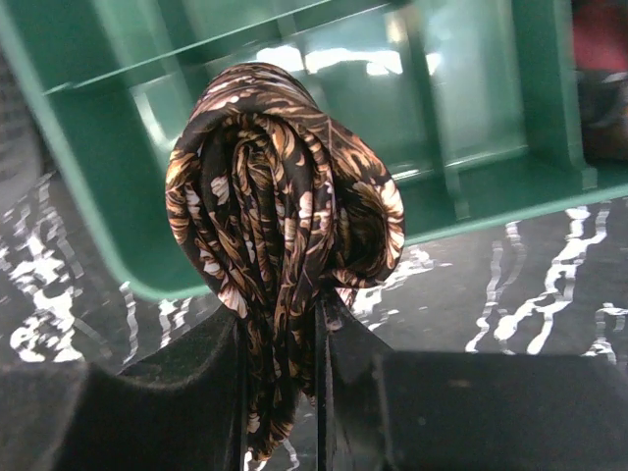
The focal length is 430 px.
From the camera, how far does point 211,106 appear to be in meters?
0.095

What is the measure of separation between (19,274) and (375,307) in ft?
0.914

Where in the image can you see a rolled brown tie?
(279, 187)

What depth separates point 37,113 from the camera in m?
0.198

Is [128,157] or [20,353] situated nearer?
[128,157]

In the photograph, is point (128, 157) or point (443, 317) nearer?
point (128, 157)

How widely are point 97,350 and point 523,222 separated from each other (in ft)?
1.128

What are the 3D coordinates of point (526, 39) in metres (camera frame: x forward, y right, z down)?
(0.230, 0.115, -0.105)

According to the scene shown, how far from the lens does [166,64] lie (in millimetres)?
229

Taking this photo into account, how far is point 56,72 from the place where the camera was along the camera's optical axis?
0.674 ft

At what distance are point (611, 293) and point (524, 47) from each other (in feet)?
0.617

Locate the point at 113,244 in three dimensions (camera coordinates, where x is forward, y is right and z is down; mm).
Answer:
(223, -106, 5)

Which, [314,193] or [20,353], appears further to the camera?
[20,353]

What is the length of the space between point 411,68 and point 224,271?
0.203m

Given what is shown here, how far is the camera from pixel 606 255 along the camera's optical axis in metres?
0.294

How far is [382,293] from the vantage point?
12.37 inches

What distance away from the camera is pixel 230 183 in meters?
0.104

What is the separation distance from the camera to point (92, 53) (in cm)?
23.6
